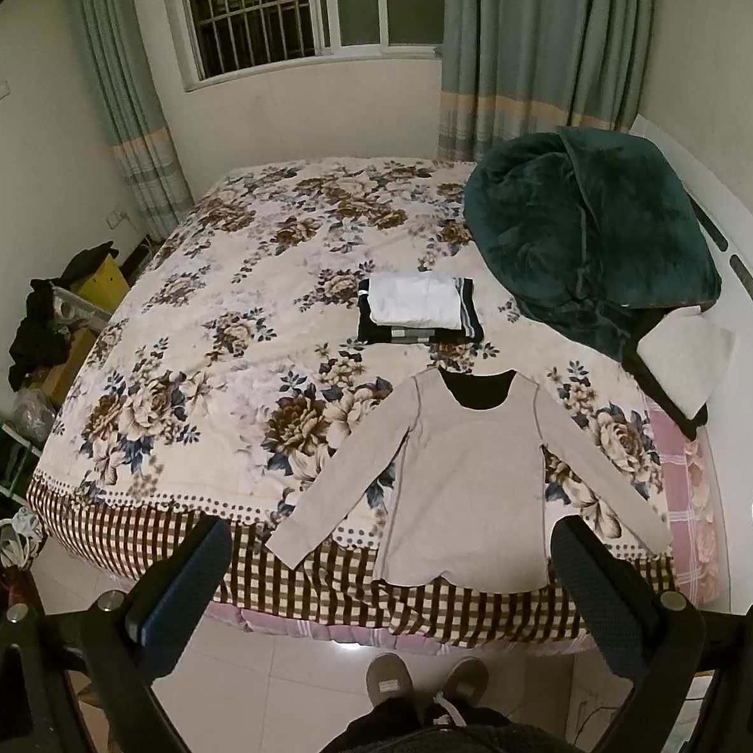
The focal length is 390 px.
Question: Which would take more wrapping paper to cover completely, the small cream-white garment at (402,297) or the dark teal garment at (581,220)?
Answer: the dark teal garment

Question: If a lidar swept both from the same distance, which of the small cream-white garment at (402,297) or the dark teal garment at (581,220) would it hit with more beams?
Answer: the dark teal garment

